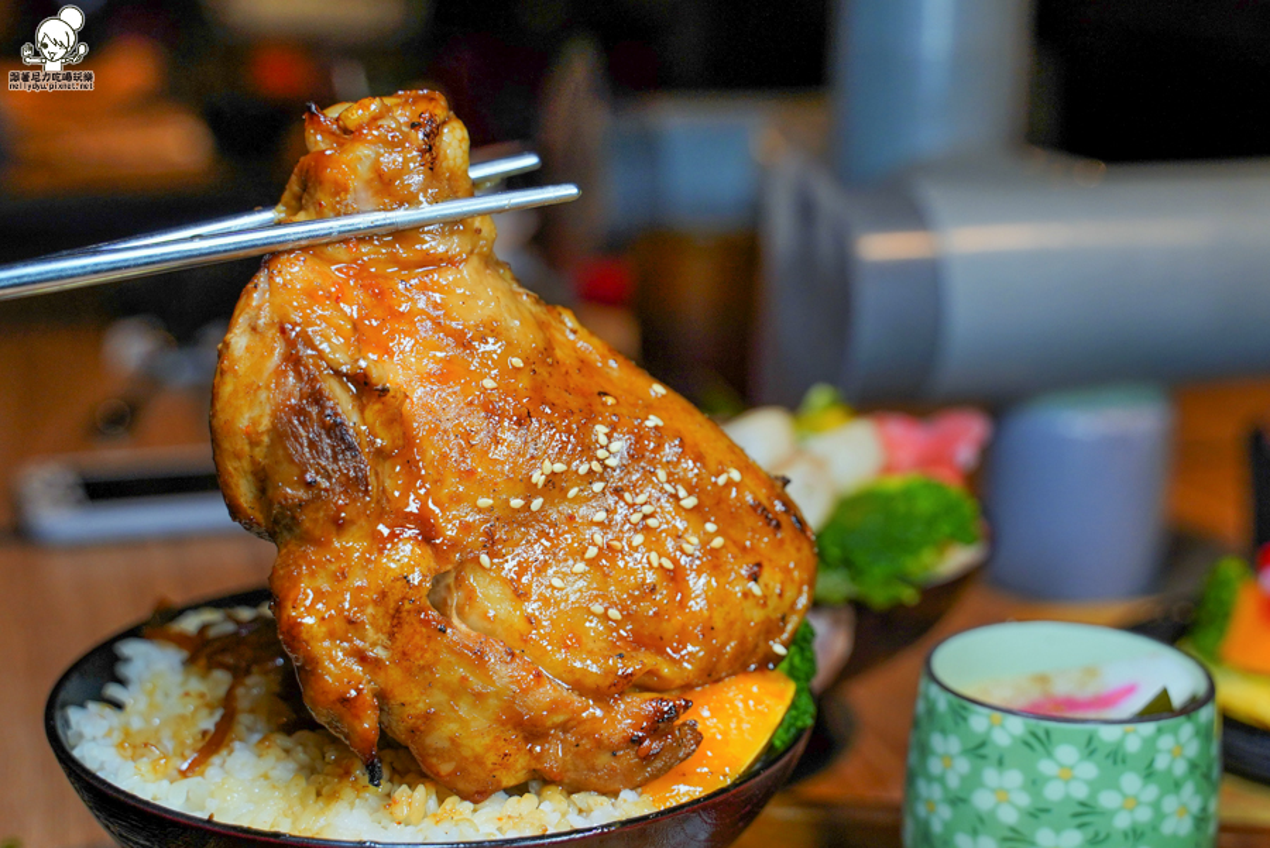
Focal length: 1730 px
(1) I need the width of the green floral teacup. Give it in cm.
Solution: 6.5
(2) From where this photo was taken, how far away is the white rice, in cm?
Solution: 35.4
(3) Which lies at a shorter distance from the camera: the broccoli floret seen at (892, 539) or the glazed chicken meat?
Solution: glazed chicken meat
(4) the depth at the green floral teacup, in cm?
Solution: 35.4
